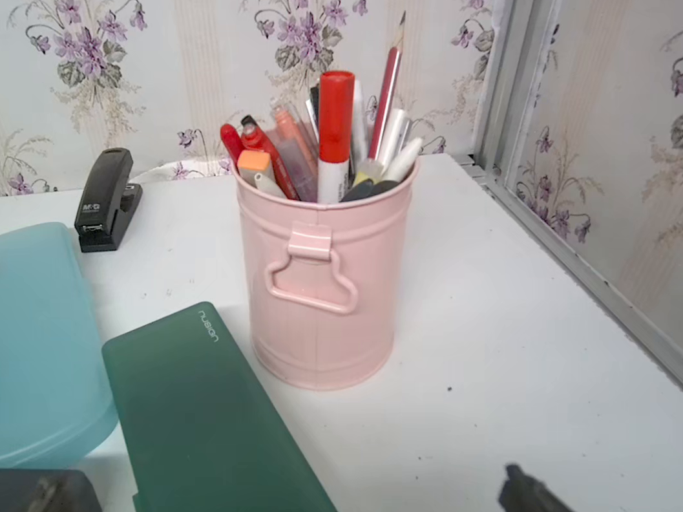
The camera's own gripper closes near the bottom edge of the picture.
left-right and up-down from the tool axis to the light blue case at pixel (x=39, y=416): Left 12 cm, down 8 cm.
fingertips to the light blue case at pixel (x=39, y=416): 18 cm.
